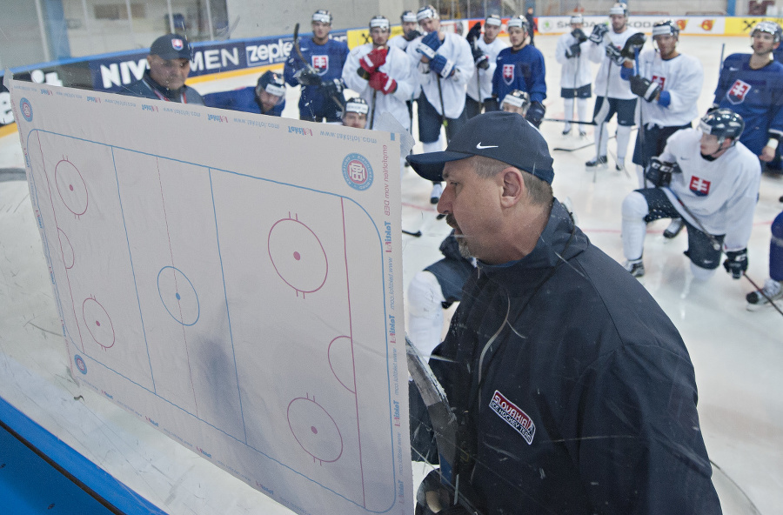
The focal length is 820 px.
### Please tell me the depth of the player's dark pants @ (694, 233) as seen from the camera.
16 ft

### Does the point at (510, 137) or the white hockey jersey @ (714, 187) sit farther from the camera?
The white hockey jersey @ (714, 187)

### how far away is the point at (65, 189) from the camera in this shot
7 ft

### What distance separates the point at (237, 312) from the camera?
6 ft

